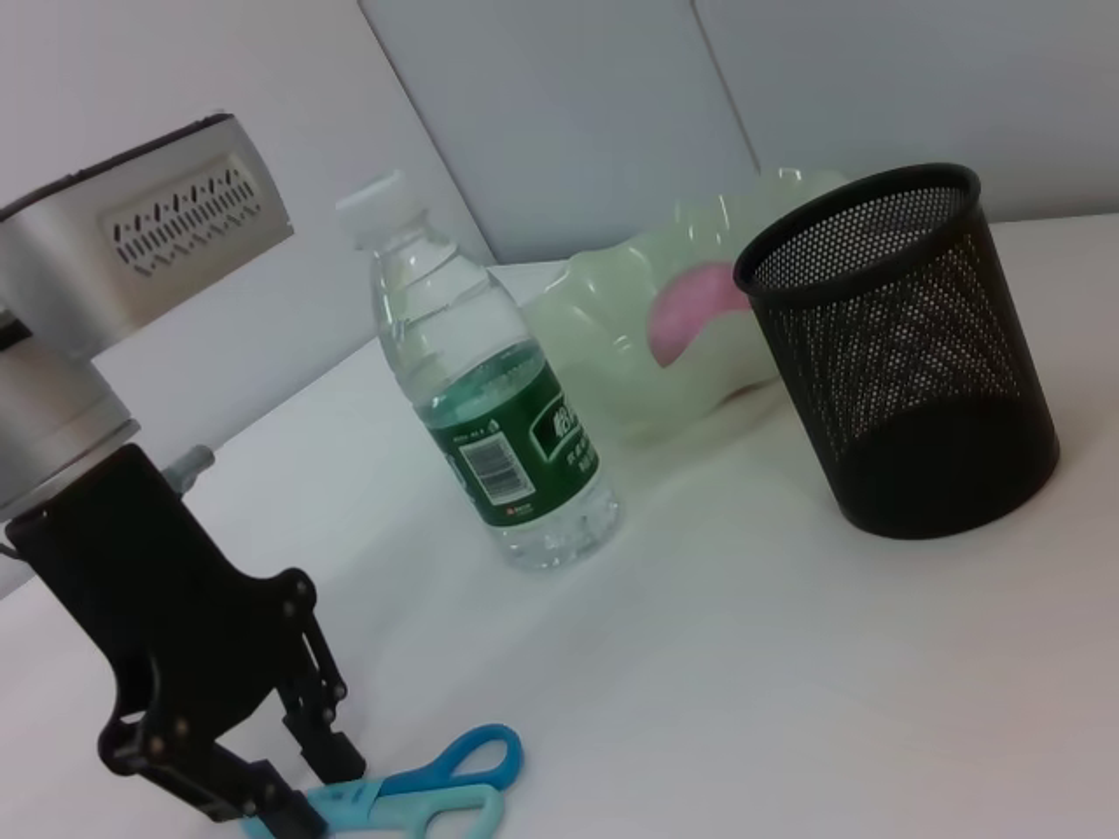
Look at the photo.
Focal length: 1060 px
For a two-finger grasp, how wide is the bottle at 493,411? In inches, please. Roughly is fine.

2

